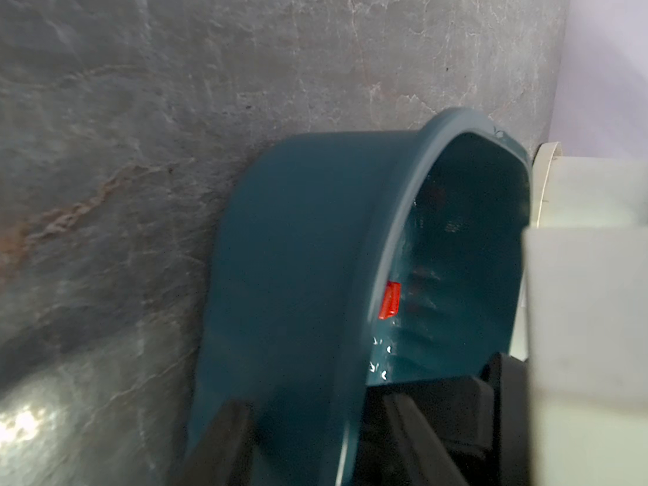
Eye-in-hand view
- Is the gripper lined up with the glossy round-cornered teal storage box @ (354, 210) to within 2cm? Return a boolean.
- False
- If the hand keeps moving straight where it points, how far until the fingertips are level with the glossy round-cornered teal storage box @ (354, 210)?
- The glossy round-cornered teal storage box @ (354, 210): 2cm.
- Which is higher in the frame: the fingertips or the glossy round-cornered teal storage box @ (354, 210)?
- The glossy round-cornered teal storage box @ (354, 210) is higher in the frame.
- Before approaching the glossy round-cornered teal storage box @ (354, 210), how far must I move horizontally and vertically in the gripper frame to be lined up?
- Move the gripper 1cm to the right and 4cm up.
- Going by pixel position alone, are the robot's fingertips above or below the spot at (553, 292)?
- The robot's fingertips appear below the spot at (553, 292) in the picture.
